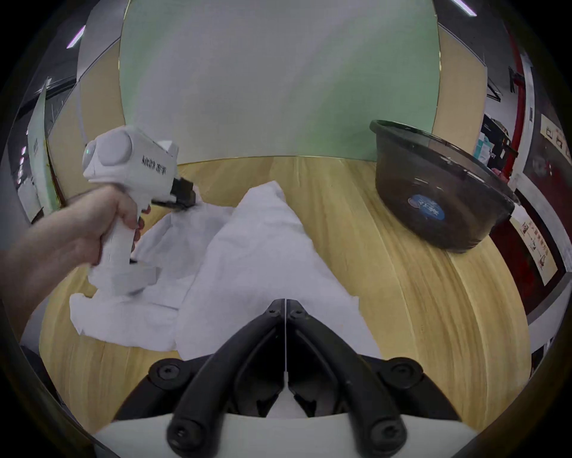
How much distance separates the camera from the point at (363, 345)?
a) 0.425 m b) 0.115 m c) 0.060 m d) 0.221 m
b)
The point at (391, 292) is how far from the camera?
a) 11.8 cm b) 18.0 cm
b)
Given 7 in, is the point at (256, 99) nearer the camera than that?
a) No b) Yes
a)
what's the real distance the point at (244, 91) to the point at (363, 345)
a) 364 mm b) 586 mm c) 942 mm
b)
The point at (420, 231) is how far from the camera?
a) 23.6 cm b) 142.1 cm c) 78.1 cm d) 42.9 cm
a)
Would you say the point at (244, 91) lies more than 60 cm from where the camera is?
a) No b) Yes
a)
